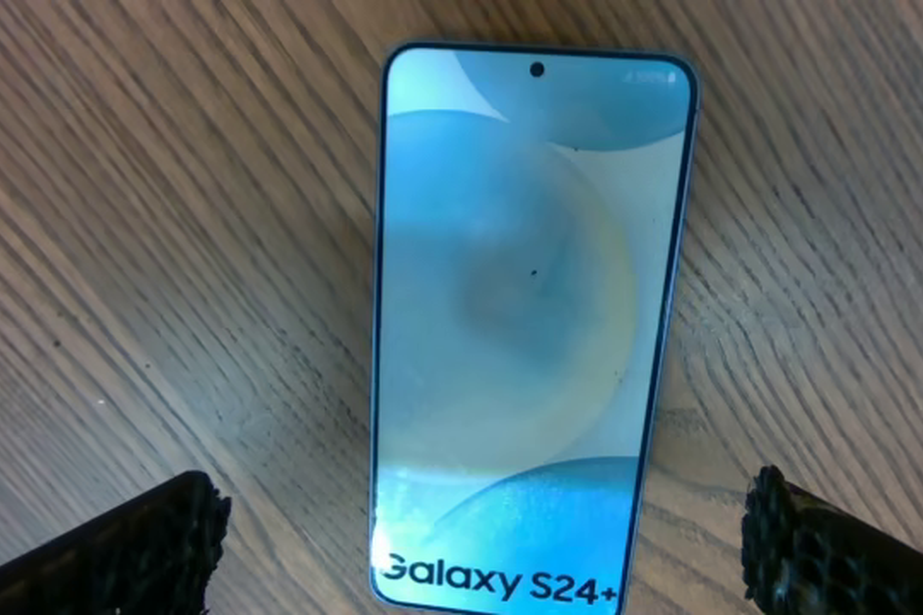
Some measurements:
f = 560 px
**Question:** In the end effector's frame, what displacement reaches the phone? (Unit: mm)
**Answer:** right by 9 millimeters / up by 9 millimeters / forward by 58 millimeters

